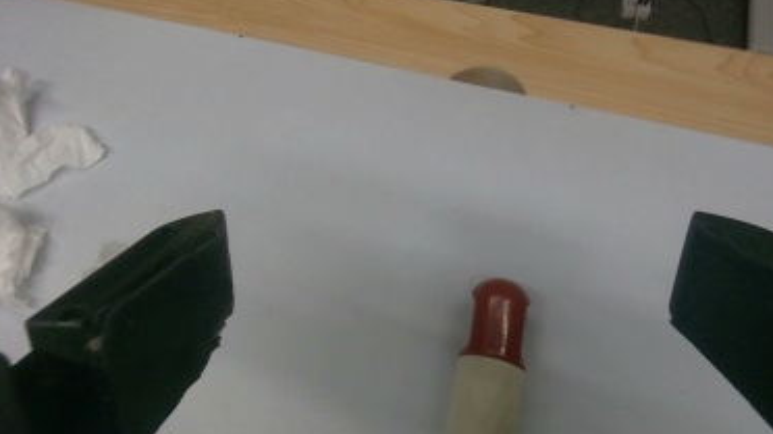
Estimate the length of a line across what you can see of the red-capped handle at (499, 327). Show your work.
True span ≈ 2.9 cm
Opposite edges: (493, 358), (509, 281)
Span in pixels = √((509 - 493)² + (358 - 281)²) = 79 px
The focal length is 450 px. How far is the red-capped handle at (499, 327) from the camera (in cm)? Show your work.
Depth = focal length · true span / span in pixels = 450 · 2.9 / 79 = 16.5 cm
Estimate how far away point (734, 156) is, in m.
0.218
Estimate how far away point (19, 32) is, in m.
0.288
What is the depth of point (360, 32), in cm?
30.8
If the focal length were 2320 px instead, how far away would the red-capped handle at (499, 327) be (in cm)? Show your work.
Depth = focal length · true span / span in pixels = 2320 · 2.9 / 79 = 85.2 cm
